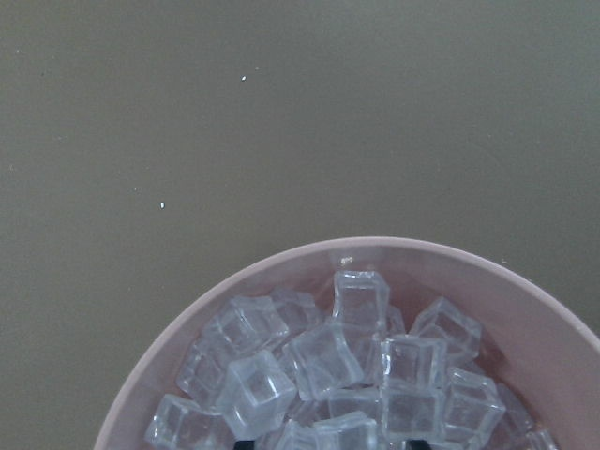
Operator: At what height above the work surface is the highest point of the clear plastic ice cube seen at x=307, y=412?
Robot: 7.5 cm
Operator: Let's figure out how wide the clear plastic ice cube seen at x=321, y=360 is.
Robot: 2.3 cm
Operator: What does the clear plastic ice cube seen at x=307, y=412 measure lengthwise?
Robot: 1.6 cm
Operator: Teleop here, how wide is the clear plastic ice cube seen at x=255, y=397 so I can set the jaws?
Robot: 2.8 cm
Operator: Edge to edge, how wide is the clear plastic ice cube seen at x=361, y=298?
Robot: 2.2 cm
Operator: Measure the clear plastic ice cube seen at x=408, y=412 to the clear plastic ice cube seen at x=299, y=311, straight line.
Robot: 6.0 cm
